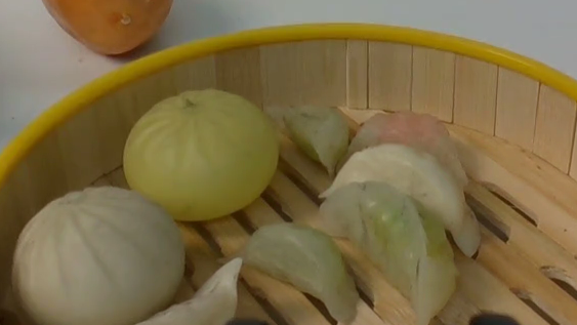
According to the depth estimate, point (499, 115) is 14.2 inches from the camera.
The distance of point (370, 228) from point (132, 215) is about 3.0 inches.
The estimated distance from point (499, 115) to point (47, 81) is 9.1 inches.
